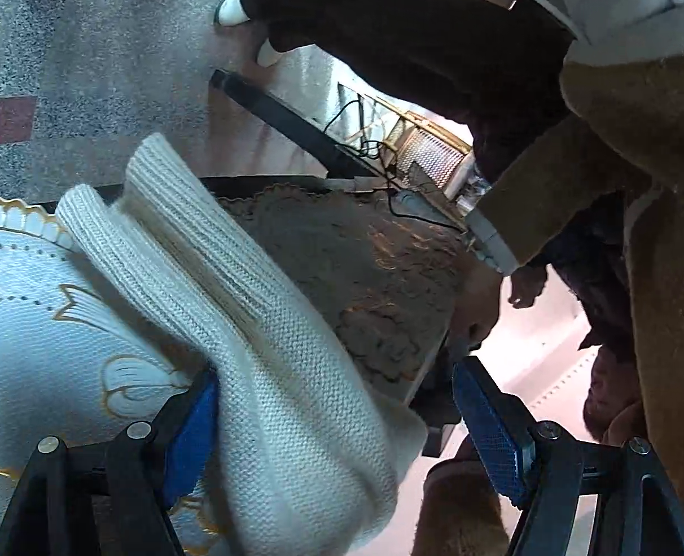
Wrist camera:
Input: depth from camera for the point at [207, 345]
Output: 10.6 cm
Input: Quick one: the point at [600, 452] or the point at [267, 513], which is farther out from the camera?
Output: The point at [267, 513]
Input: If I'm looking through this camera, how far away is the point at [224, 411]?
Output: 10.0 cm
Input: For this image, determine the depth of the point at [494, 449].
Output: 7.6 cm
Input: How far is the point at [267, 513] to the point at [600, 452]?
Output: 9.8 cm
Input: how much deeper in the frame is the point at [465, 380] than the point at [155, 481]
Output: 3.9 cm
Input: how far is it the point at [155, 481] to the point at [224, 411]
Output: 4.0 cm
